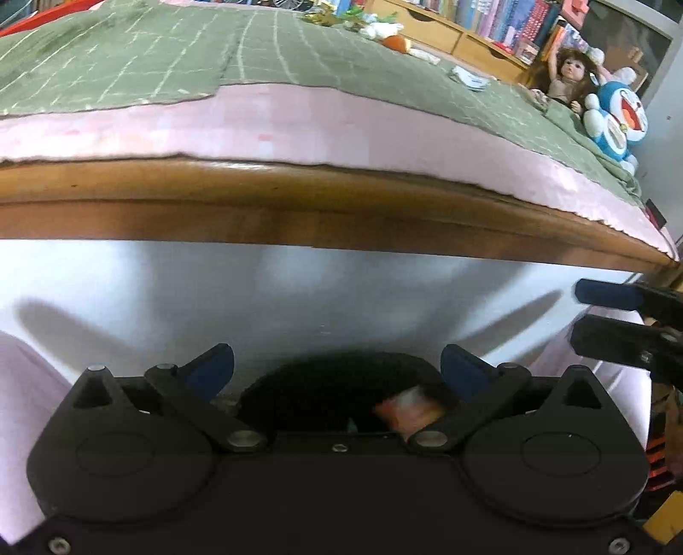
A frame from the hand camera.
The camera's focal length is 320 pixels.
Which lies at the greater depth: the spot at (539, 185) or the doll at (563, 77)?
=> The doll at (563, 77)
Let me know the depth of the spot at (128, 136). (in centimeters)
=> 10.4 cm
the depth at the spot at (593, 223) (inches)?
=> 9.0 in
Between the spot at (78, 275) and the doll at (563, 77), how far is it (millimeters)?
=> 988 mm
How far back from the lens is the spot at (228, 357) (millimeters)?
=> 126 mm
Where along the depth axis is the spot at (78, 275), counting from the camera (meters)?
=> 0.184 m
